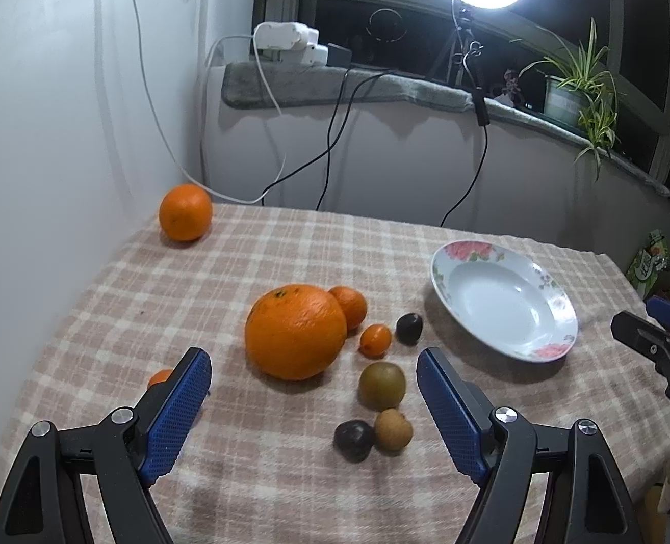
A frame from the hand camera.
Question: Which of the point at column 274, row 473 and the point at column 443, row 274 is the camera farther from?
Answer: the point at column 443, row 274

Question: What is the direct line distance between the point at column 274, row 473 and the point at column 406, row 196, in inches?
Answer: 20.9 in

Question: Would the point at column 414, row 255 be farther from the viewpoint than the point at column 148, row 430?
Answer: yes

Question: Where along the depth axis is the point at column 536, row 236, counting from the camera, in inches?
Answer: 24.6 in

